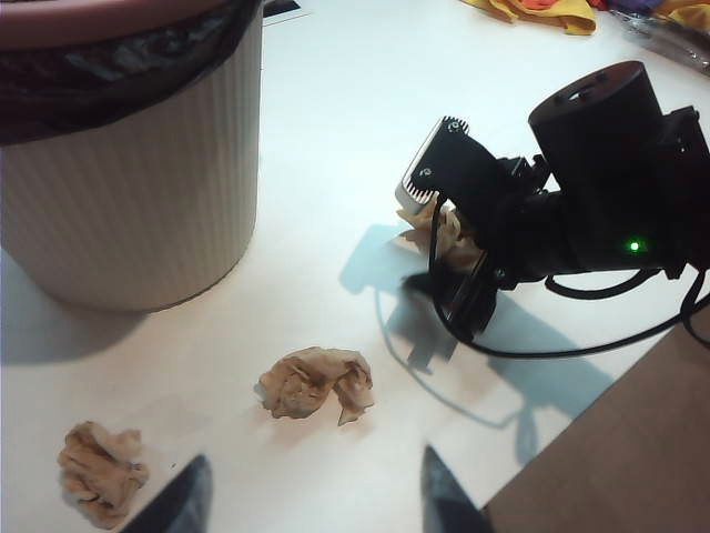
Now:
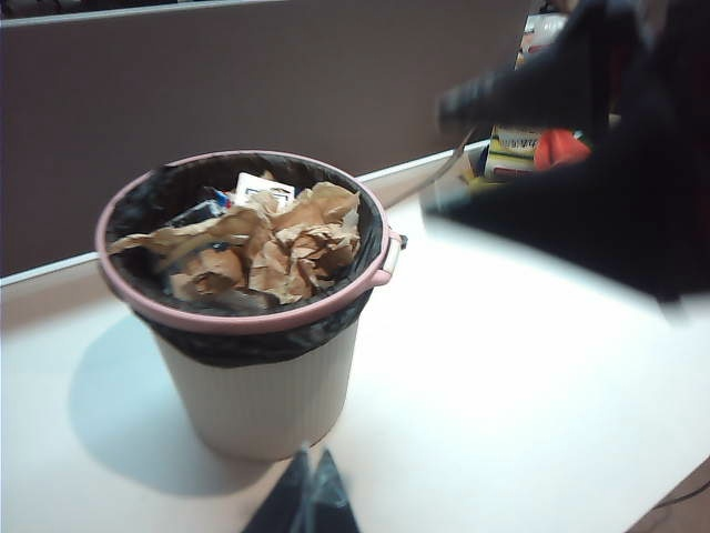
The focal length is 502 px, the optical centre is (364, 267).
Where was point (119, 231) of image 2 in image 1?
out of view
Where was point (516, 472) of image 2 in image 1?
hidden
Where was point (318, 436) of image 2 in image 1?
[216, 278]
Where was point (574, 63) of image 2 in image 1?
out of view
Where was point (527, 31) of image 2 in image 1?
out of view
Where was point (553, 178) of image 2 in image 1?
moved
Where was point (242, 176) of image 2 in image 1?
out of view
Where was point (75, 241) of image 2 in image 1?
out of view
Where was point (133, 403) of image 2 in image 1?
out of view
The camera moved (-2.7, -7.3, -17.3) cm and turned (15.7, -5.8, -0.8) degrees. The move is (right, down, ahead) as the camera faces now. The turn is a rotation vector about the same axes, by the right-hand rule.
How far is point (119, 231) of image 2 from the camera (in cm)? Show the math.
Match in image 1: out of view, so can't triangulate
Estimated depth ≈ 42.9 cm
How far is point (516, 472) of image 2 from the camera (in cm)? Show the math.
Match in image 1: hidden, so can't triangulate
Estimated depth ≈ 56.2 cm
